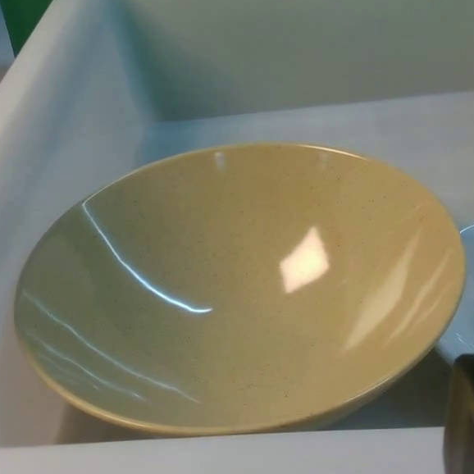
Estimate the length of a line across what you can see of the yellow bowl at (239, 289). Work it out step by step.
Actual size ~ 21.2 cm
Edge pixels: (14, 305), (464, 272)
Size in the image = sqrt((464 - 14)**2 + (305 - 272)**2) = 451 px
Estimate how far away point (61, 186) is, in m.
0.449
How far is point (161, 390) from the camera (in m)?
0.380
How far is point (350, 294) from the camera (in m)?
0.416
